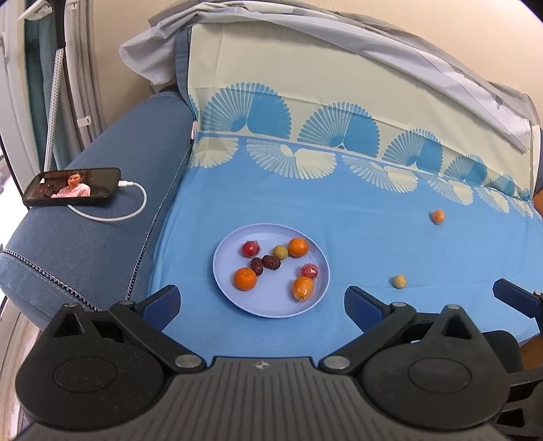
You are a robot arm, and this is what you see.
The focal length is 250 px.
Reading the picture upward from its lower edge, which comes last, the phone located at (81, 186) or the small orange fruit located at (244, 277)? the phone
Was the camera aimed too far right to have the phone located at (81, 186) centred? yes
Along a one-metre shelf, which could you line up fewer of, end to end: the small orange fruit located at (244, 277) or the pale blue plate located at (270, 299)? the pale blue plate
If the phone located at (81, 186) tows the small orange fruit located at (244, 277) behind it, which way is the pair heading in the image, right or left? left
